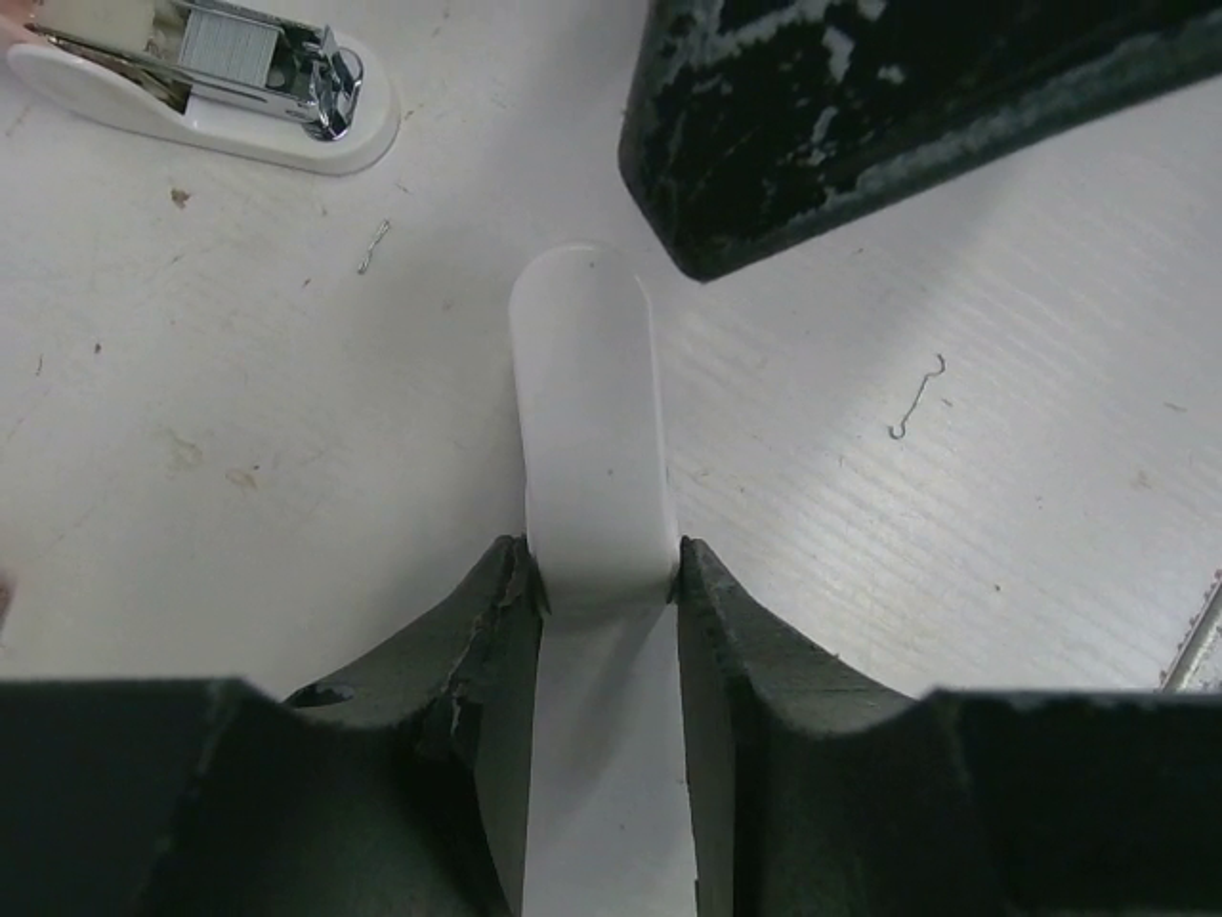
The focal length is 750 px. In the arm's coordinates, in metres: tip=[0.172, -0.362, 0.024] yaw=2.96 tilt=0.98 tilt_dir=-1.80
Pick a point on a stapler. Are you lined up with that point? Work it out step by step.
Stapler: at (214, 75)
Where the gripper would land if lowered vertically: (612, 556)
Error right in the picture ≈ -0.076 m
Error up in the picture ≈ 0.089 m
Picture right, in the arm's axes = (cos(yaw), sin(yaw)) = (cos(2.96), sin(2.96)) = (-0.984, 0.181)
Picture up, in the arm's axes = (-sin(yaw), cos(yaw)) = (-0.181, -0.984)
Move = error right × picture right + error up × picture up = -0.076 × (-0.984, 0.181) + 0.089 × (-0.181, -0.984) = (0.059, -0.101) m
Target = tip + move = (0.172, -0.362) + (0.059, -0.101) = (0.231, -0.463) m
Distance to move = √(0.059² + (-0.101)²) = 0.117 m
Lined up (within 0.02 m)? 0.117 ≥ 0.02, so no
